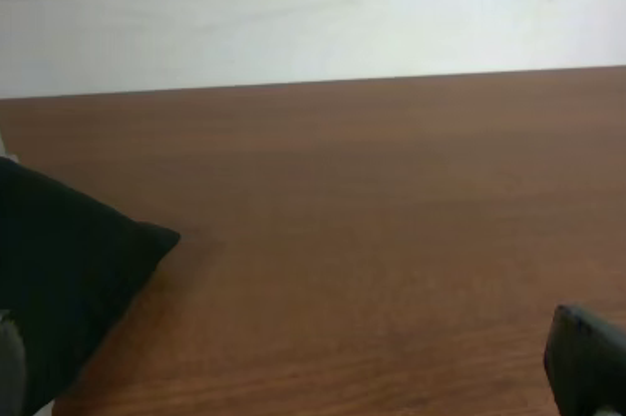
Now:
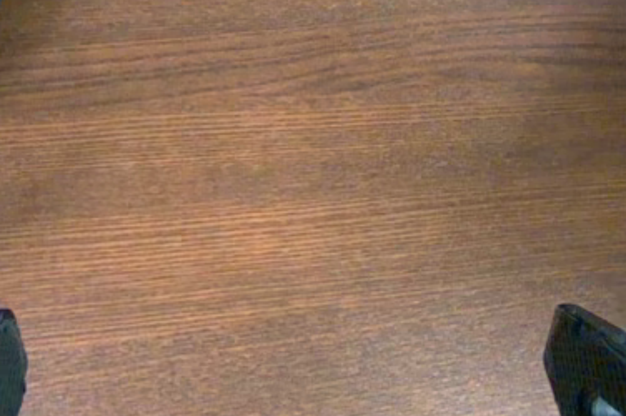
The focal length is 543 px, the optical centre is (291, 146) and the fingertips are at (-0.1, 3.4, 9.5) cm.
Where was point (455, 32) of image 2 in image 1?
[499, 345]
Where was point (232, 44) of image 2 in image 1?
[294, 372]
